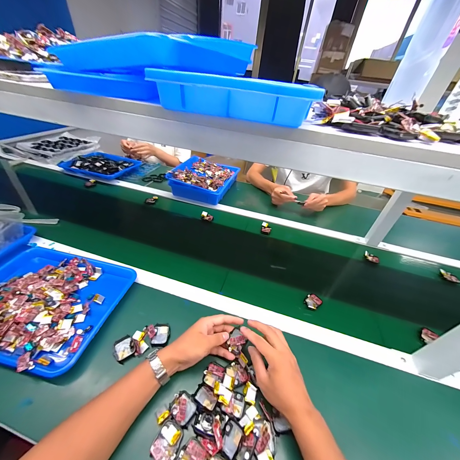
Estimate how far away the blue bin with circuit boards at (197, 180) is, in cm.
100.2
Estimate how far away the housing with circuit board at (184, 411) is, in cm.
34.6
